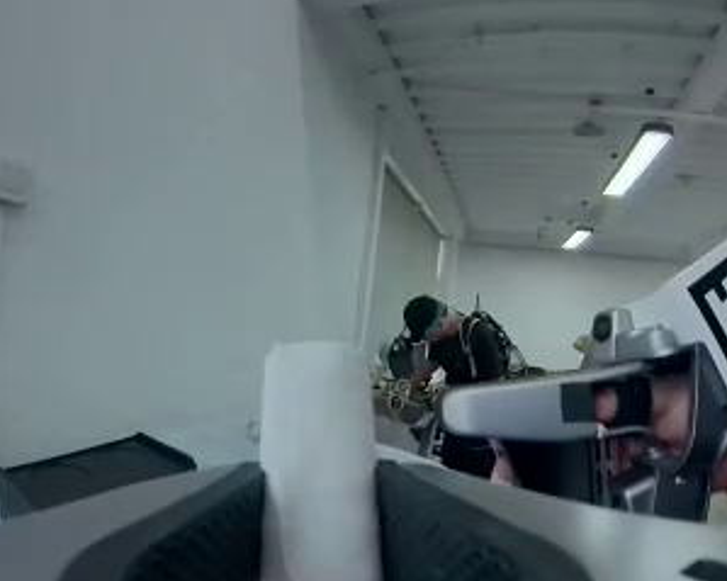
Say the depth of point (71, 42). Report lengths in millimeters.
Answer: ~564 mm
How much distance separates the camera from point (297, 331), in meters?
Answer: ~1.684 m
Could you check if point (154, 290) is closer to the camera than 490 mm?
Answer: Nope
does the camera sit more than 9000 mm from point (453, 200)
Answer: Nope
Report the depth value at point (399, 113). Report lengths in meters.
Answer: ~2.761 m
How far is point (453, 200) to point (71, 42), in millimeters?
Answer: ~4672 mm
